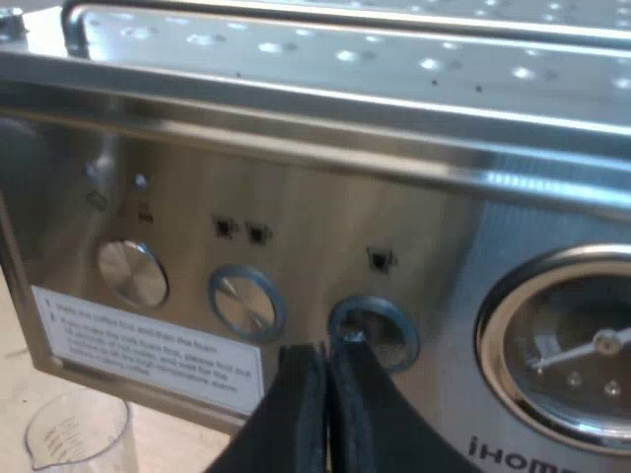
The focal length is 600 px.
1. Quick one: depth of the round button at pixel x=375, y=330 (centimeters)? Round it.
Looks like 13cm.
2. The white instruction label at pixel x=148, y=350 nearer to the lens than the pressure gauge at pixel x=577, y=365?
No.
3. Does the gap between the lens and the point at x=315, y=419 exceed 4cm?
Yes.
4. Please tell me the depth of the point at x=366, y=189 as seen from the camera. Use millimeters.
It's 111mm away.
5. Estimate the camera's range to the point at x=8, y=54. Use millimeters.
Around 129mm.
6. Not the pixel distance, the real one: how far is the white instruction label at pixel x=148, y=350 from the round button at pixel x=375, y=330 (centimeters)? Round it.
About 7cm apart.
